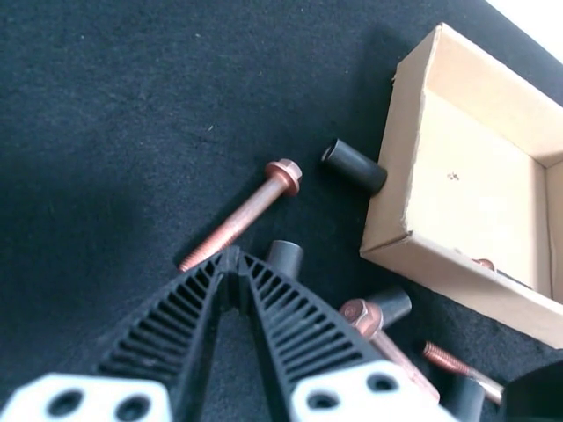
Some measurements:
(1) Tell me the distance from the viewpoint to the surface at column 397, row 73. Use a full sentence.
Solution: The surface at column 397, row 73 is at a depth of 11.2 in.
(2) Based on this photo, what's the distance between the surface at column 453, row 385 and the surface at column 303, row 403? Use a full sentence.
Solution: Measured in 3D, the distance from the surface at column 453, row 385 to the surface at column 303, row 403 is 6.5 in.
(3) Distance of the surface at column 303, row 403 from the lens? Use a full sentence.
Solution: Looking through the camera, the surface at column 303, row 403 is about 2.9 in away.
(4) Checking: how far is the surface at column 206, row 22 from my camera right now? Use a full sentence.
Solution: Along the camera's viewing axis, the surface at column 206, row 22 is 9.4 in out.
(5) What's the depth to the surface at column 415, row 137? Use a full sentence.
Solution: The camera is separated from the surface at column 415, row 137 by 8.5 in.
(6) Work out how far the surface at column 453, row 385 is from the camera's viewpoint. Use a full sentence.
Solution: The depth of the surface at column 453, row 385 is 8.0 in.
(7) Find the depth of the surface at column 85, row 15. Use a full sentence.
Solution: In this image, the depth of the surface at column 85, row 15 is roughly 8.2 in.
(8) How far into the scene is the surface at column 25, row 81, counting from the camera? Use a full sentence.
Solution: In this image, the depth of the surface at column 25, row 81 is roughly 7.1 in.
